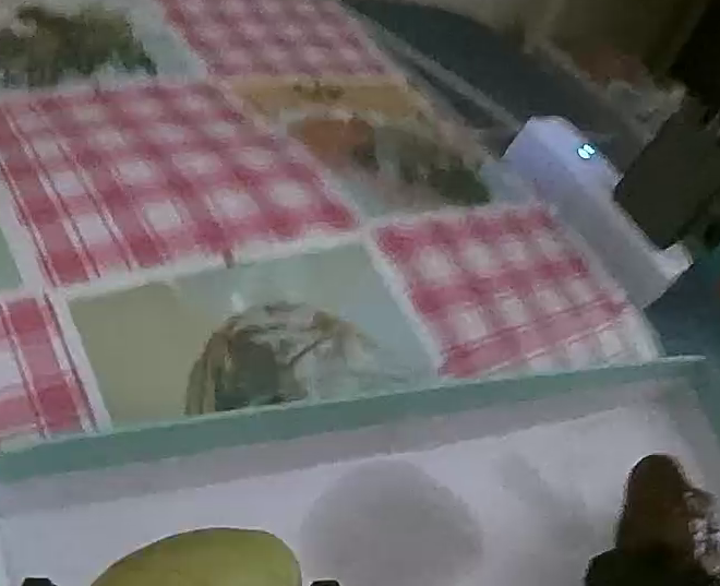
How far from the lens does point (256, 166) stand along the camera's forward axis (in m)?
0.268

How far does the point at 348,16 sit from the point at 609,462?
324mm

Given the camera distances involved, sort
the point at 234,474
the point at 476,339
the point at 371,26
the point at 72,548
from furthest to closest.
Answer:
the point at 371,26
the point at 476,339
the point at 234,474
the point at 72,548

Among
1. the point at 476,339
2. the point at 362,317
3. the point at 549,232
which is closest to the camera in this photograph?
the point at 362,317

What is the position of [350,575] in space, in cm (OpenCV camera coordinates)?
(0.0, 7.6, 17.3)

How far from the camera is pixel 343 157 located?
11.80 inches

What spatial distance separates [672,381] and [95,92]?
0.946 ft

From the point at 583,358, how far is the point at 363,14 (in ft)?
0.982

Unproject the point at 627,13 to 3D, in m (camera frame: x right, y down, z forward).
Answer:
(0.293, -0.294, 0.621)

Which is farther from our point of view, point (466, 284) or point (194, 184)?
point (466, 284)

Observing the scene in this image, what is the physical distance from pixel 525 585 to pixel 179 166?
0.195m

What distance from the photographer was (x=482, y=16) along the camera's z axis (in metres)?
0.584

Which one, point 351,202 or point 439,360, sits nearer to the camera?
point 439,360

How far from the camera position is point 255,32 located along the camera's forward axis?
1.222ft

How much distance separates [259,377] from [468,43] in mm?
402

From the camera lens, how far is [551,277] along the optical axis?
11.91 inches

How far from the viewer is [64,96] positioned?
271 mm

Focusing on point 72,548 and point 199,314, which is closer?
point 72,548

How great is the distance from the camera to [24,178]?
0.218 m

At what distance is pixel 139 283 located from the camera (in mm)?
203

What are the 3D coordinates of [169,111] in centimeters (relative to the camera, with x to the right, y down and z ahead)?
(-8.0, -8.3, 28.5)

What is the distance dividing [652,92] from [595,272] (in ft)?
1.087

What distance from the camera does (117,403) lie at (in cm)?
17.5
